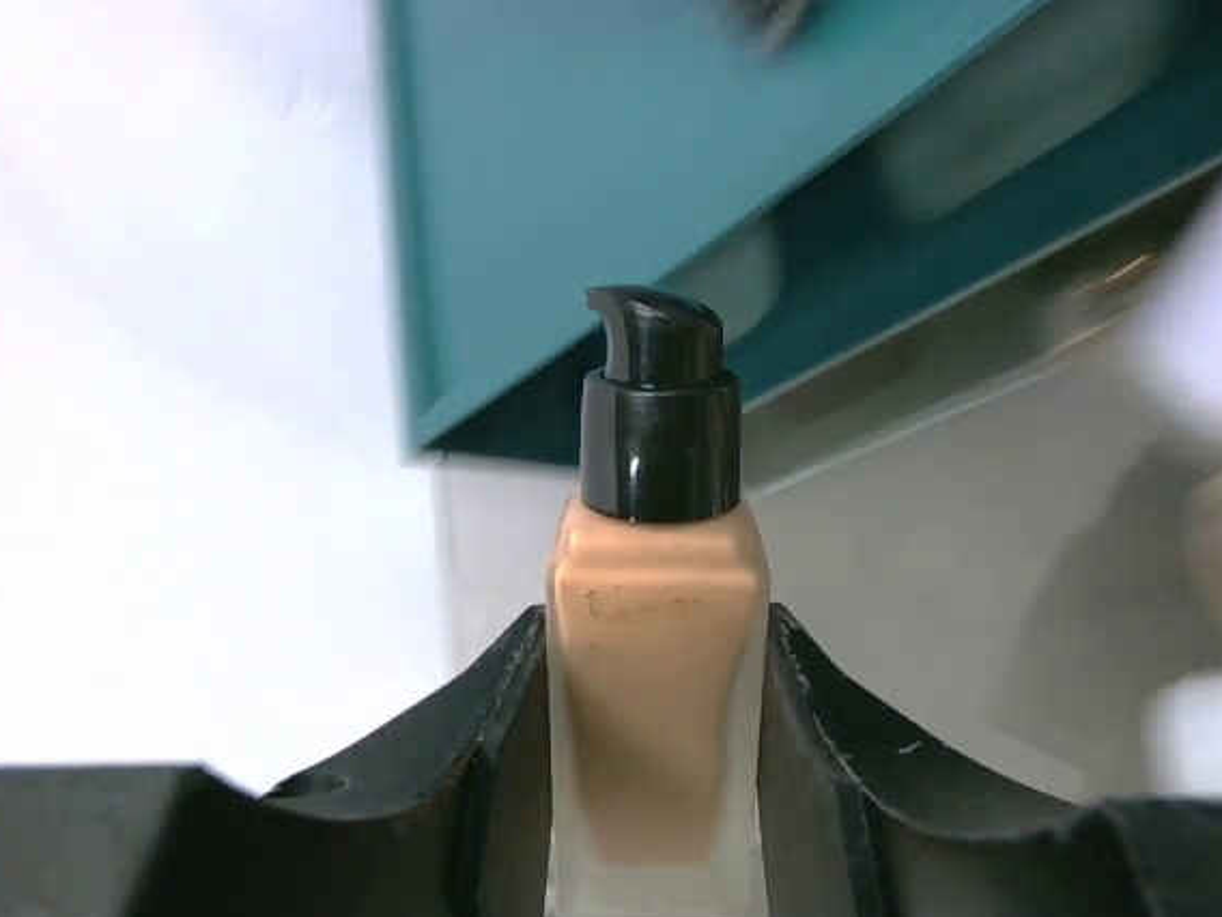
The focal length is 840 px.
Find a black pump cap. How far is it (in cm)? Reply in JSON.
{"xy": [657, 412], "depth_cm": 11.5}
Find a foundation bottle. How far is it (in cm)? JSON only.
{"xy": [661, 713], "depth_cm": 12.6}
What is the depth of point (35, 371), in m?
0.28
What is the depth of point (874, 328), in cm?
21.6
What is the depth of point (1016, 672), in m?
0.27
